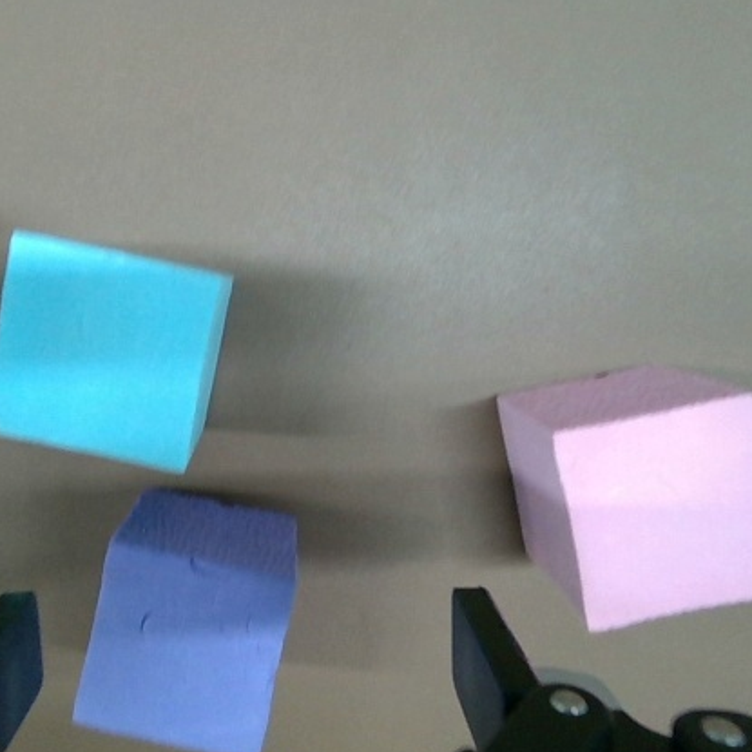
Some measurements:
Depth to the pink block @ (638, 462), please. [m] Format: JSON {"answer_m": 0.201}
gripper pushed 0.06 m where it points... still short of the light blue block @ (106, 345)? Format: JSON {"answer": false}
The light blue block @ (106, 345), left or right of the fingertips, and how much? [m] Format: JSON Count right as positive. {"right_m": -0.042}
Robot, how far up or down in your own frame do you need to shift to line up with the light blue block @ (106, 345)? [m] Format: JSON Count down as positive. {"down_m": -0.055}
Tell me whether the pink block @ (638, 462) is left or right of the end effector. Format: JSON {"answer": "right"}
